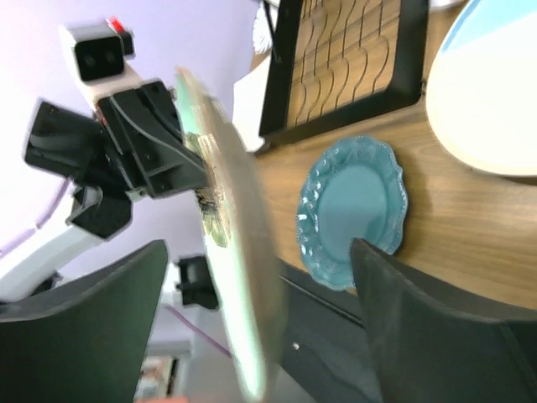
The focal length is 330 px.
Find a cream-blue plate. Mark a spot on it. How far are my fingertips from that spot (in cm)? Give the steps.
Where the fingertips would meet: at (257, 247), depth: about 14.9 cm
Cream-blue plate: at (353, 195), depth: about 44.6 cm
Ahead = object depth - fingertip depth = 44.6 - 14.9 = 29.7 cm
Right of the fingertips: about 11.8 cm
Down from the fingertips: about -3.1 cm
Total distance = sqrt(ahead^2 + right^2 + down^2) = sqrt(29.7^2 + 11.8^2 + (-3.1)^2) = 32.1 cm
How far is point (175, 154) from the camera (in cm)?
27.8
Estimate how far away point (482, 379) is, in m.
0.060
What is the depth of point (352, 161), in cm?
45.3
